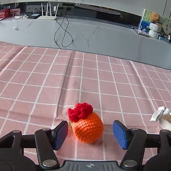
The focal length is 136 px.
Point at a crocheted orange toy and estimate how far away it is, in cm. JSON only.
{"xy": [87, 130], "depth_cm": 16.3}
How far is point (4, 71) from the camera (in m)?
0.285
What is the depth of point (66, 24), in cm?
122.5
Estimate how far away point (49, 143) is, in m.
0.081
